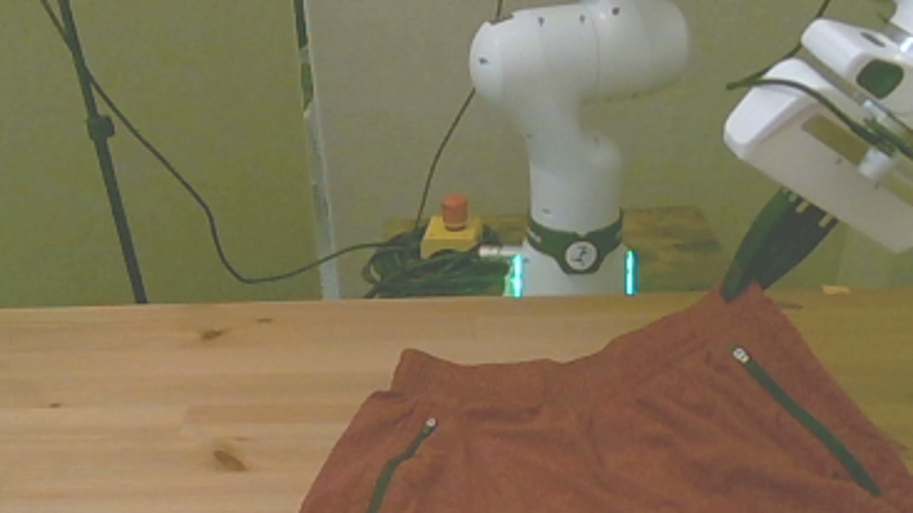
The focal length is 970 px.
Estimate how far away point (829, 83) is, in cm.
64.8
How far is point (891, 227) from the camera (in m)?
0.747
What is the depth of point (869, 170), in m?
0.709
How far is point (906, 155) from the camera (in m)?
0.691
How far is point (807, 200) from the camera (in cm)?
72.4
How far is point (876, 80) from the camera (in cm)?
64.4
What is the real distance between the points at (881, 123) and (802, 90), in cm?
7.6
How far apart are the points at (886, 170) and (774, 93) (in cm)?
11.8
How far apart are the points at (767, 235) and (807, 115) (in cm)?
10.4
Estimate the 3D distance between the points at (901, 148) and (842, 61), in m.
0.088
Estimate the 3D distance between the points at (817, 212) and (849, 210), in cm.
2.3
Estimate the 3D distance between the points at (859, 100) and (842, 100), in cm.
1.3
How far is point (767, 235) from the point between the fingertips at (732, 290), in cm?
5.7
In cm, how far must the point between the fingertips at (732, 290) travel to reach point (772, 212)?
7.1
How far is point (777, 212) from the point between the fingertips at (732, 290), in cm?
7.4
